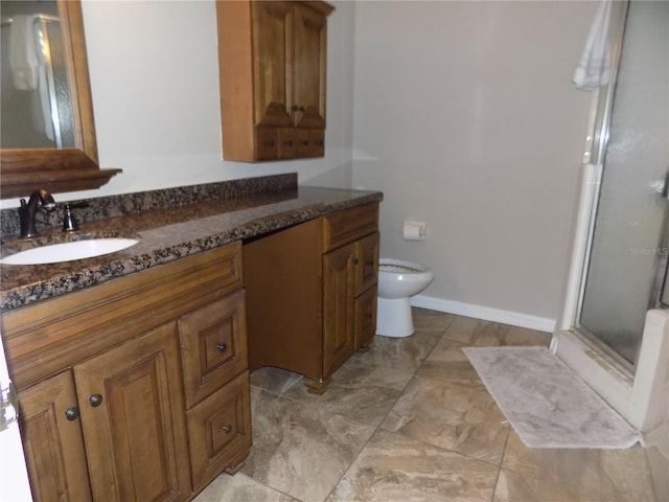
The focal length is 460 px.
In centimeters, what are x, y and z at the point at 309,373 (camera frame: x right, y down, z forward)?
(-11, 56, 208)

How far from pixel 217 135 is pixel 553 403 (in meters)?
1.92

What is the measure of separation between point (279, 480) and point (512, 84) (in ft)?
7.58

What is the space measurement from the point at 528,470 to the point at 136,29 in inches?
83.8

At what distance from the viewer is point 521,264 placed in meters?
2.75

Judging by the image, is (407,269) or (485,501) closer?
(485,501)

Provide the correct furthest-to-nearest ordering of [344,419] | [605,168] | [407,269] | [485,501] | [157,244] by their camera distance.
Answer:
[407,269] → [605,168] → [344,419] → [485,501] → [157,244]

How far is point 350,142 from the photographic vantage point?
311 centimetres

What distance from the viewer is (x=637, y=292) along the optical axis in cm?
208

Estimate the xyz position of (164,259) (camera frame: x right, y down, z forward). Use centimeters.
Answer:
(-43, 2, 116)

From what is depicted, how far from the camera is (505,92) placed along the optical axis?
2.59 m

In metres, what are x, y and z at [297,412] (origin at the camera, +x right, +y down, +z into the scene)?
(-0.16, 0.69, 1.96)

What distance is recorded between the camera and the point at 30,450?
3.03ft

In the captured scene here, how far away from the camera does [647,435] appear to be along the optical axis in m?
1.74

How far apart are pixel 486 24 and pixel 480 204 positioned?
101 centimetres

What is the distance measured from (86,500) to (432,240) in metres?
2.37

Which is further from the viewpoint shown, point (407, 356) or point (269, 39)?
point (407, 356)

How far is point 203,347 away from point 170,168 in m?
0.88

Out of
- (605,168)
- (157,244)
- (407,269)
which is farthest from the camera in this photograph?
(407,269)

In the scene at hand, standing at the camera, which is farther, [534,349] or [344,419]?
[534,349]

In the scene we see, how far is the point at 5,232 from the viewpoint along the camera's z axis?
1353mm

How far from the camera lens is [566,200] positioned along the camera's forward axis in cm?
255

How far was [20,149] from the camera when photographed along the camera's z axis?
52.6 inches
